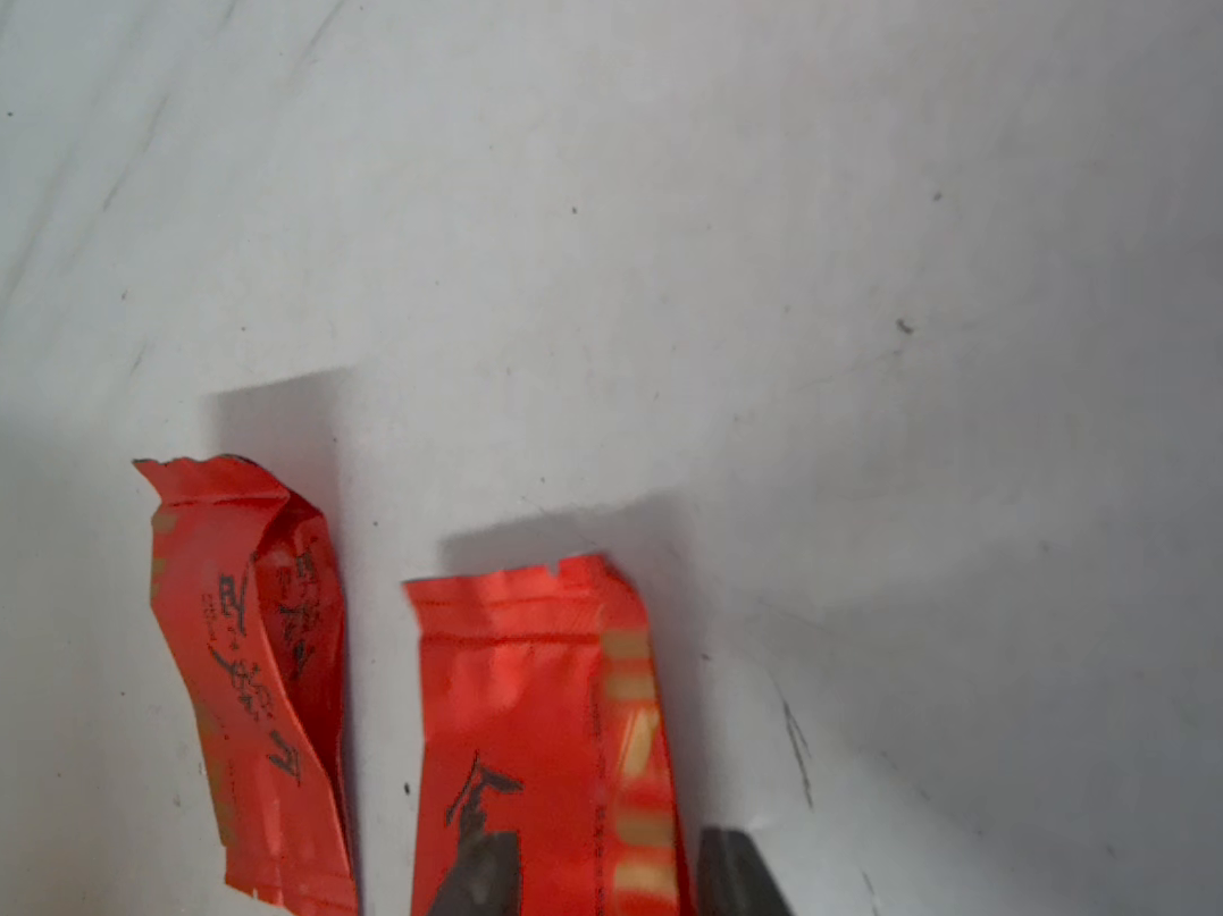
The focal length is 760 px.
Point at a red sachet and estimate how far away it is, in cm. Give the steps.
Location: (244, 570)
Edge pixels: (232, 457), (278, 904)
Apparent size = sqrt((278 - 232)^2 + (904 - 457)^2) = 449 px
Physical size ≈ 10.1 cm
Distance from the camera = focal length * physical size / apparent size = 760 * 10.1 / 449 = 17.1 cm
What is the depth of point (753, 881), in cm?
8.2
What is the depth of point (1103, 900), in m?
0.09
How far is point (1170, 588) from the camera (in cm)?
8.9
